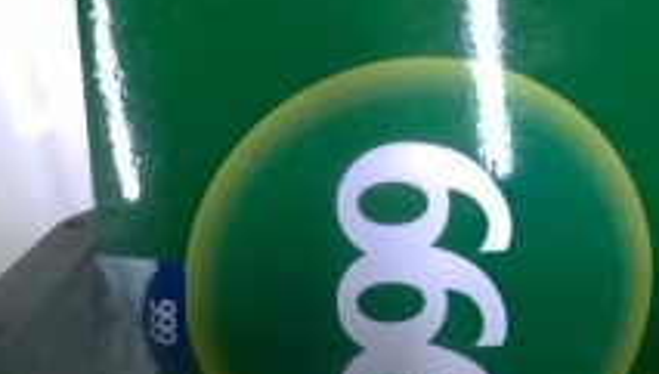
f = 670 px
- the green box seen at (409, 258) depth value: 0.075m
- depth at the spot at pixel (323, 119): 0.073m
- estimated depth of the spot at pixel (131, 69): 0.074m
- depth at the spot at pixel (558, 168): 0.073m
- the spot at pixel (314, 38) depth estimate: 0.072m
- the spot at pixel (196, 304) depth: 0.078m
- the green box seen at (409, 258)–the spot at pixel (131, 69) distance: 0.037m
